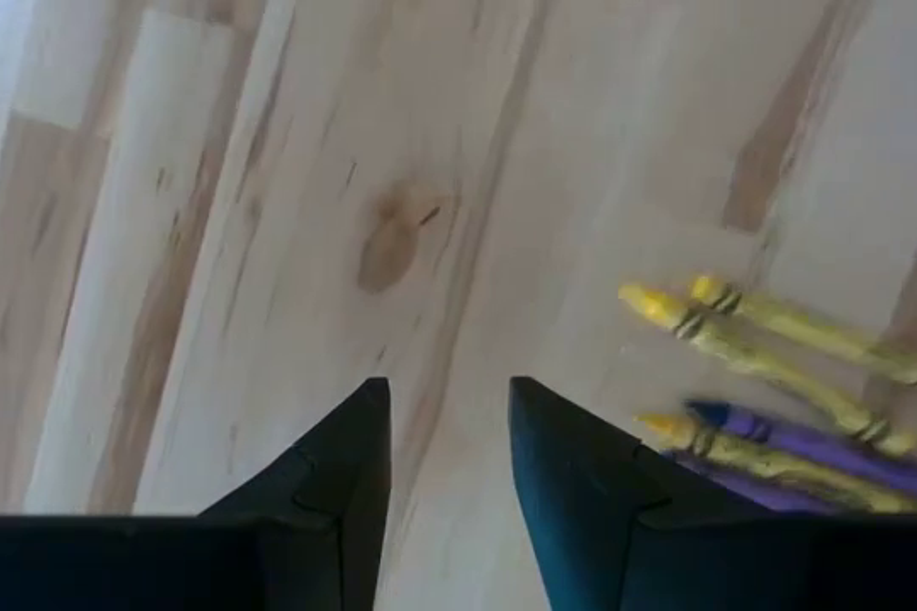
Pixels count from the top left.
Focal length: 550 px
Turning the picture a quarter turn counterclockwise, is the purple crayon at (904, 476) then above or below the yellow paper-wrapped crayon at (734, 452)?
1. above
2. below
1
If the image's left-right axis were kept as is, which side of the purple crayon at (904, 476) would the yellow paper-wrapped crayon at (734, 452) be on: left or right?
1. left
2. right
1
